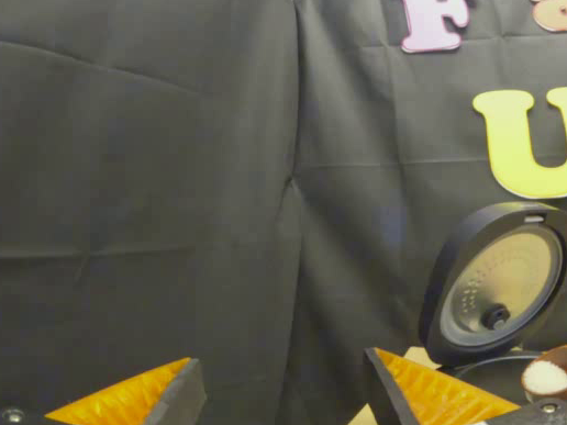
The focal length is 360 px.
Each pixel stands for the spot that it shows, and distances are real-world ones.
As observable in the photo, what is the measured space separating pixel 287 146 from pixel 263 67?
0.976 ft

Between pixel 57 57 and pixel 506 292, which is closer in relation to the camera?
pixel 506 292

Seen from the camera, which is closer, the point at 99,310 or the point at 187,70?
the point at 99,310

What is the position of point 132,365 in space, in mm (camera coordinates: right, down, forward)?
(-315, 375, 630)

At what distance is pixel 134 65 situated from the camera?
661mm

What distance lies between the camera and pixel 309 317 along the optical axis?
1.050 m

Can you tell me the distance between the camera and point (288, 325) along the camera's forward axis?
40.19 inches

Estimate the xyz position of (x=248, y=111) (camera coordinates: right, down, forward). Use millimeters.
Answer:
(-98, -323, 948)

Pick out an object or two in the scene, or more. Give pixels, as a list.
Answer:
- wooden spoon (553, 375)

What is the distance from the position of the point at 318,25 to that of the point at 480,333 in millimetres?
1187

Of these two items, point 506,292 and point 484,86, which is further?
point 484,86

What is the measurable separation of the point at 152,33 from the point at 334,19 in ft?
2.301

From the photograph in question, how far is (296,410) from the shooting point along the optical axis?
3.494 ft

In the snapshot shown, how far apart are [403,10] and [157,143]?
37.03 inches

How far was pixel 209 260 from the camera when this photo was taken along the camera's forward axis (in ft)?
2.671

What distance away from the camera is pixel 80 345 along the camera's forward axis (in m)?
0.552

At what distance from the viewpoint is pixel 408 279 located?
36.10 inches

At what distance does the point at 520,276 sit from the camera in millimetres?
422
